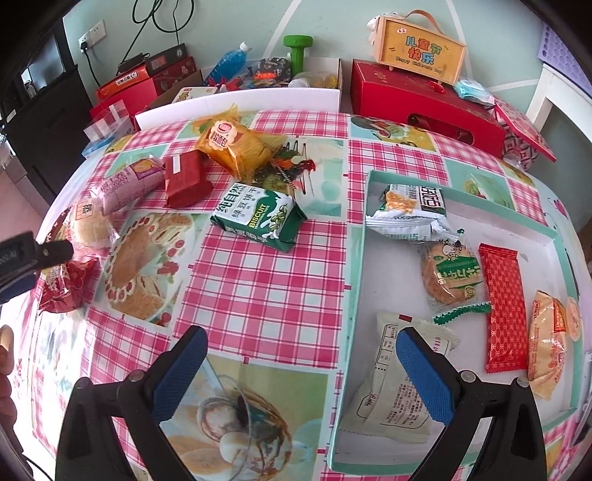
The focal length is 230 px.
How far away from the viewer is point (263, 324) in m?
0.16

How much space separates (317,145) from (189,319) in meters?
0.22

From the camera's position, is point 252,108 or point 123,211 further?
point 252,108

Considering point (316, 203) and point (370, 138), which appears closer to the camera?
point (316, 203)

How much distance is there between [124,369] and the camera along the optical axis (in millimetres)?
134

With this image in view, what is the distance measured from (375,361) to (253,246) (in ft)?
0.42

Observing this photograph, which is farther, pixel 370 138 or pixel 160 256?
pixel 370 138

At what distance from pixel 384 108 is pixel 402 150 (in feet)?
0.51

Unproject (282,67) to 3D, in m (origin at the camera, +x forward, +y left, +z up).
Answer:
(0.401, 0.043, 0.469)

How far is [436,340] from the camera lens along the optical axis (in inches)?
4.85

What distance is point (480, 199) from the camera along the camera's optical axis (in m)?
0.17

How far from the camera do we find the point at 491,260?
155 millimetres

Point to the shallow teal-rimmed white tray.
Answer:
(357,281)

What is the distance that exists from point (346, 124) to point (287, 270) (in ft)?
0.71

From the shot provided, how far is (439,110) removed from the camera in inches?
11.36

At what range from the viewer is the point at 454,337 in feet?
0.41

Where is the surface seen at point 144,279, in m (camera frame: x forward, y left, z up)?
(0.173, 0.142, -0.017)

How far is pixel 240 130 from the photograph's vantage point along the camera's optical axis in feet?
0.61
